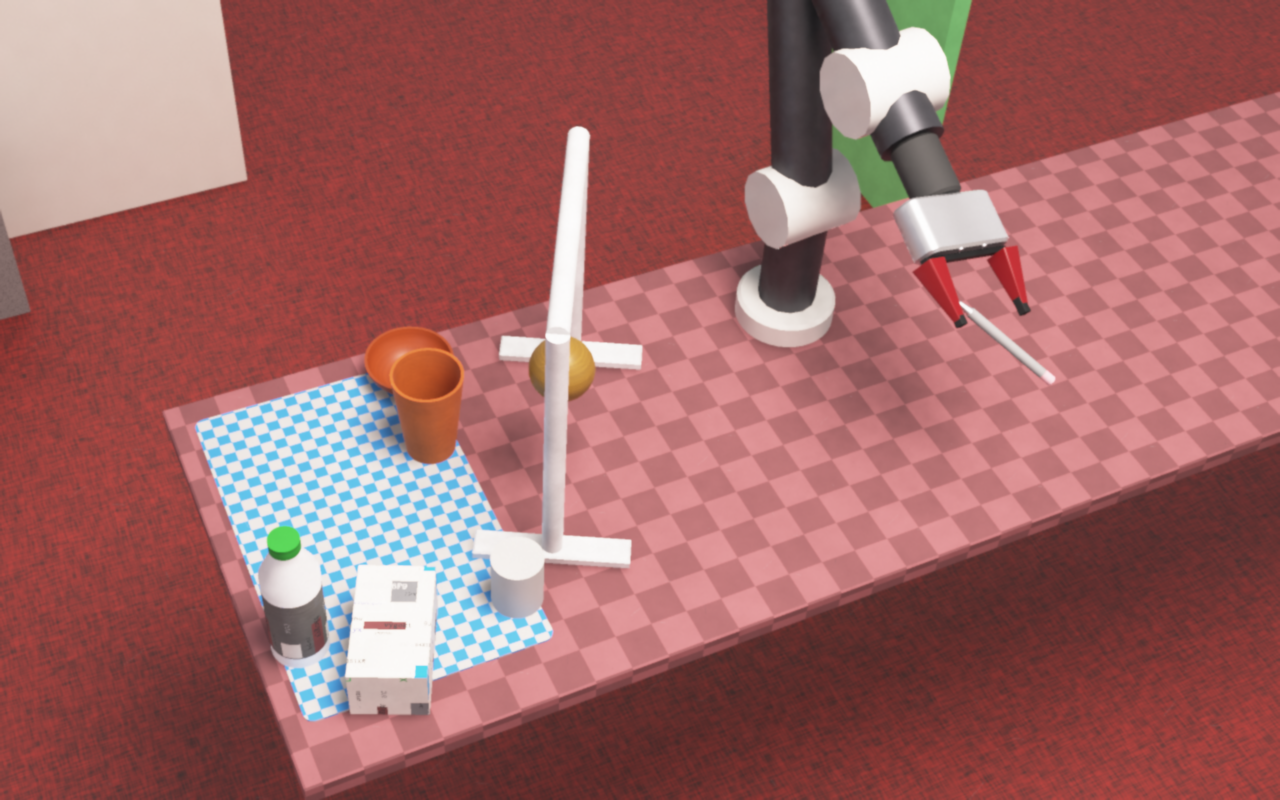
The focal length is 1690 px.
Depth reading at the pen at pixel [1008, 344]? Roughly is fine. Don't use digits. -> Five feet
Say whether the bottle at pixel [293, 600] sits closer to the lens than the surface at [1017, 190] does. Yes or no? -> Yes
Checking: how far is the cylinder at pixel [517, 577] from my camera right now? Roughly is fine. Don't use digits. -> Five feet
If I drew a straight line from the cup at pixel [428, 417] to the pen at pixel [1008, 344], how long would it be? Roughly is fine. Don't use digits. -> Two feet
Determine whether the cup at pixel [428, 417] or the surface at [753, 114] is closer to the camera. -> The cup at pixel [428, 417]
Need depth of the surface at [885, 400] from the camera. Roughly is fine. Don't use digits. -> Six feet
